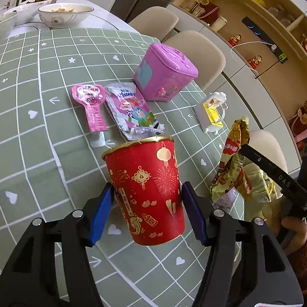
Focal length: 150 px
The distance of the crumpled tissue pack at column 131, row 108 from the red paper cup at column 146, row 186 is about 0.14 m.
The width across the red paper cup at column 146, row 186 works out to 0.05 m.
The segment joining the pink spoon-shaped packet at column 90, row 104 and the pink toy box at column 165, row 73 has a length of 0.12 m.
